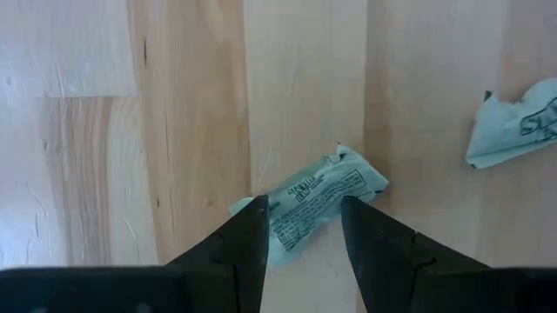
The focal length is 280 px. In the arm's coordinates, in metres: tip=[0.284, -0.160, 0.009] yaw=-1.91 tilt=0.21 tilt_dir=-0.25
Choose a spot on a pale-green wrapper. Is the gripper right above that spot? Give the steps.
Pale-green wrapper: pixel (315, 204)
Where the gripper would land: (307, 208)
Error right in the image ≈ 0.002 m
Error up in the image ≈ 0.002 m
Image right, in the arm's axes = (cos(yaw), sin(yaw)) = (cos(-1.91), sin(-1.91)) = (-0.333, -0.943)
Image up, in the arm's axes = (-sin(yaw), cos(yaw)) = (0.943, -0.333)
Move = error right · image right + error up · image up = 0.002 · (-0.333, -0.943) + 0.002 · (0.943, -0.333) = (0.001, -0.003) m
New position = tip + move = (0.284, -0.160) + (0.001, -0.003) = (0.285, -0.163) m
Length of the move = √(0.001² + (-0.003)²) = 0.003 m
Lined up (within 0.02 m)? 0.003 < 0.02, so yes
